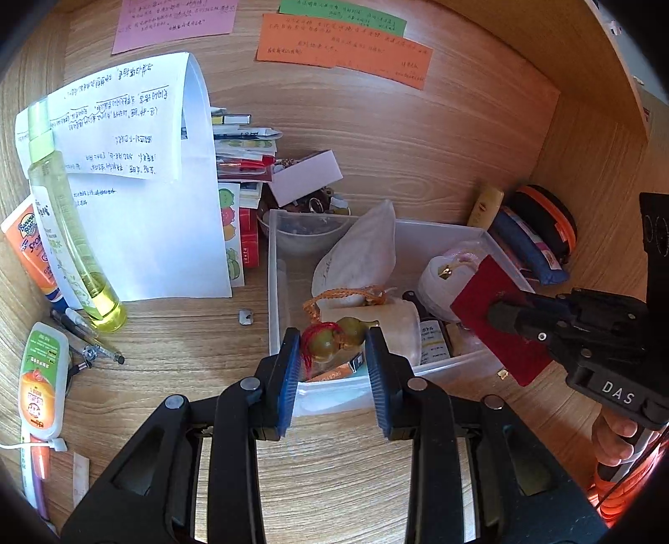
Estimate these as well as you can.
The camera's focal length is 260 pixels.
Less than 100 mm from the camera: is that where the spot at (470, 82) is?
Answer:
Nope.
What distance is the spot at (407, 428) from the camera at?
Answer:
Maybe 6 cm.
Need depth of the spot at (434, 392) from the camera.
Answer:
Around 7 cm.
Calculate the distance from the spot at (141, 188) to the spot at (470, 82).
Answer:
I'd say 41 cm.
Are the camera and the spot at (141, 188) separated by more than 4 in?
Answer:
Yep.
